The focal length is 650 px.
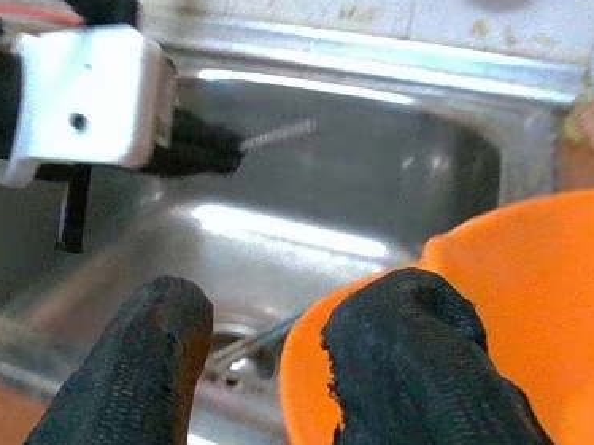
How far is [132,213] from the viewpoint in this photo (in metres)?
0.617

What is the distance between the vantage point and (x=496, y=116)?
1.717 ft

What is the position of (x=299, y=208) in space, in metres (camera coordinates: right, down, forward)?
(0.000, -0.013, 0.619)

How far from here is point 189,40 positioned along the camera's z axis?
0.655 m

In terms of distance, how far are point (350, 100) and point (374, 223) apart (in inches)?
4.44

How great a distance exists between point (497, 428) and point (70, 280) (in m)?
0.531

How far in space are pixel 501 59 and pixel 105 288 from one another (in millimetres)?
405

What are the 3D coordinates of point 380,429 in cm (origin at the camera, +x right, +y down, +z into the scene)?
(1.0, 2.6, 8.0)

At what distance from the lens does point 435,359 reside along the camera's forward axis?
0.247 feet

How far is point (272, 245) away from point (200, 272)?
76mm

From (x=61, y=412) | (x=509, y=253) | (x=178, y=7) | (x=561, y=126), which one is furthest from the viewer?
(x=178, y=7)

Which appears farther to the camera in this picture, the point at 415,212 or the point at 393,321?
the point at 415,212

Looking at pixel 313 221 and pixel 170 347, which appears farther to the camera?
pixel 313 221

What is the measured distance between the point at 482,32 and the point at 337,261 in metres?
0.242

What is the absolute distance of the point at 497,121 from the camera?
0.514 m

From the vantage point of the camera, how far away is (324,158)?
589 millimetres

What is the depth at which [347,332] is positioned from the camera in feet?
0.311

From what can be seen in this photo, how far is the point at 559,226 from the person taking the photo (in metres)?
0.257

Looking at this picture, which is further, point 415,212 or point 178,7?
point 178,7

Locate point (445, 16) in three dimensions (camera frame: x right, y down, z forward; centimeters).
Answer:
(13.2, -18.6, 60.2)

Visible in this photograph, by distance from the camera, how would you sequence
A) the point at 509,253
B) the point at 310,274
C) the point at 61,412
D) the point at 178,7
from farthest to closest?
1. the point at 178,7
2. the point at 310,274
3. the point at 509,253
4. the point at 61,412

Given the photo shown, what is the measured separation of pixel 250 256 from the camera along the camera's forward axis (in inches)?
23.81

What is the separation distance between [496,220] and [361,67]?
1.285 feet
